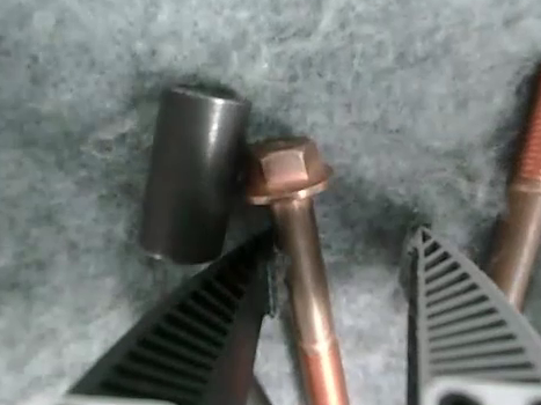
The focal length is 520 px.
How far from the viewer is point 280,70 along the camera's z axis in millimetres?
109

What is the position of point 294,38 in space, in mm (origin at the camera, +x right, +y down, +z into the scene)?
(5, -34, 107)

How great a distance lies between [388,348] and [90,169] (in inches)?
3.10

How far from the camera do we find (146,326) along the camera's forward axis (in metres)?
0.099

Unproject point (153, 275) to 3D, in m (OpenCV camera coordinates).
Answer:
(-0.026, 0.016, 0.120)

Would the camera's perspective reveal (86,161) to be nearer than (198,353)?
No

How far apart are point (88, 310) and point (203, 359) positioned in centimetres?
4.2

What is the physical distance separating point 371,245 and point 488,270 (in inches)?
1.07

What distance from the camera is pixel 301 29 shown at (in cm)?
10.7

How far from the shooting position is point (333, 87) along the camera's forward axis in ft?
0.360

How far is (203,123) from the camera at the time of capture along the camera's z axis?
0.323ft

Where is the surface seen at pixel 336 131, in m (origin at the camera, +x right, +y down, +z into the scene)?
(0.014, -0.015, 0.112)

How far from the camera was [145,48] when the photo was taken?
108 millimetres

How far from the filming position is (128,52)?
4.26 inches

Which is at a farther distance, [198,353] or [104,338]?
[104,338]

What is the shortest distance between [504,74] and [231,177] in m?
0.063

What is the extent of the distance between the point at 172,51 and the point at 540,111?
78mm

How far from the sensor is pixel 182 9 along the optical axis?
106 millimetres

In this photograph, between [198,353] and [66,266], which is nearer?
[198,353]

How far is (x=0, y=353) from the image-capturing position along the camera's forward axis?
12.4 cm

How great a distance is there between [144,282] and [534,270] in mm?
89
